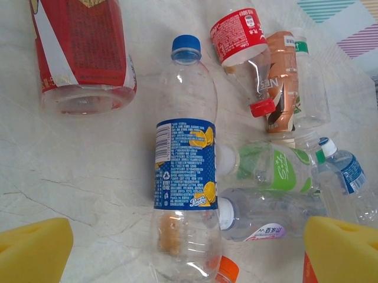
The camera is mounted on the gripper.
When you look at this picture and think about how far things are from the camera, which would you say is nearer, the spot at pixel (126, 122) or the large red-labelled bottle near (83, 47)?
The large red-labelled bottle near (83, 47)
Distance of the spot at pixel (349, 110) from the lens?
Approx. 0.534 meters
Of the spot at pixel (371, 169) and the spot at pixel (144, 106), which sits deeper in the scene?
The spot at pixel (371, 169)
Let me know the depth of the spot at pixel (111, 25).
Approx. 0.166 meters
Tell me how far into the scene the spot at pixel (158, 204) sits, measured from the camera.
Approx. 0.195 meters
